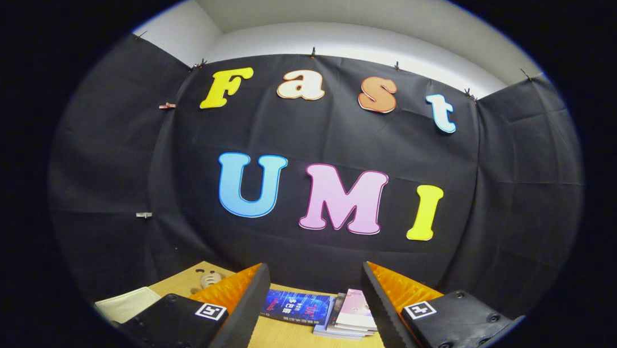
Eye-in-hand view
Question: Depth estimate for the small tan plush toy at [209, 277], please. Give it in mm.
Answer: 564 millimeters.

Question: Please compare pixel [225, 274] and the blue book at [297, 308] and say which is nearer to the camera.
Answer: The blue book at [297, 308].

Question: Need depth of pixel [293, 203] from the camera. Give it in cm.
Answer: 79.8 centimeters.

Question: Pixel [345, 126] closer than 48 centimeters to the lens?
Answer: No.

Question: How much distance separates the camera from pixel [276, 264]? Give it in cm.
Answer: 75.4 centimeters.

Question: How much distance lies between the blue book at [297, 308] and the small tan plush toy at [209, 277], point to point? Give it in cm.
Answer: 38.9 centimeters.

